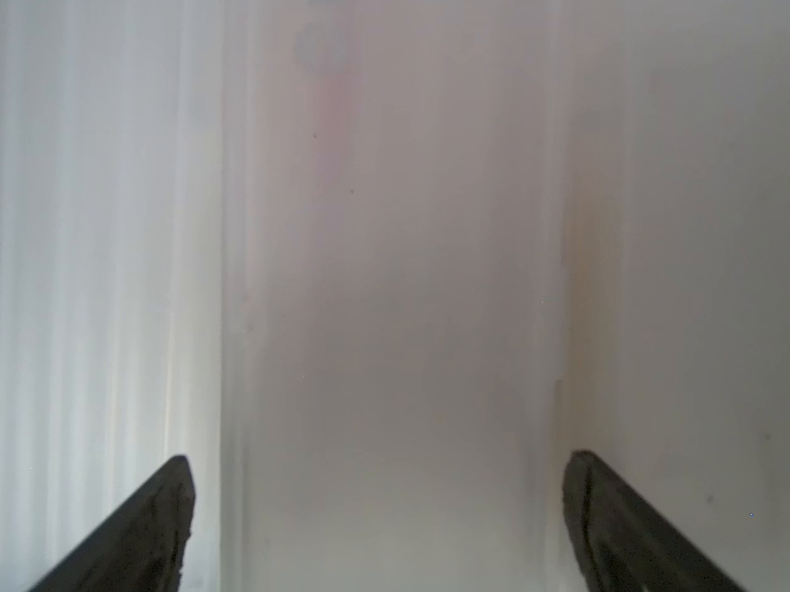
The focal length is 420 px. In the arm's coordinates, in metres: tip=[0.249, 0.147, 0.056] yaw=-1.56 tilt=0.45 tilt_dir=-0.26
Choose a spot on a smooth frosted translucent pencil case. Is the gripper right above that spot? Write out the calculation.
Smooth frosted translucent pencil case: at (389, 199)
Where the gripper would land: (382, 460)
Gap right in the image ≈ 0.002 m
Gap up in the image ≈ 0.060 m
Image right, in the arm's axes = (cos(yaw), sin(yaw)) = (cos(-1.56), sin(-1.56)) = (0.011, -1.000)
Image up, in the arm's axes = (-sin(yaw), cos(yaw)) = (1.000, 0.011)
Move = gap right · image right + gap up · image up = 0.002 · (0.011, -1.000) + 0.060 · (1.000, 0.011) = (0.060, -0.001) m
New position = tip + move = (0.249, 0.147) + (0.060, -0.001) = (0.309, 0.146) m
Length of the move = √(0.060² + (-0.001)²) = 0.060 m
Lined up (within 0.02 m)? 0.060 ≥ 0.02, so no
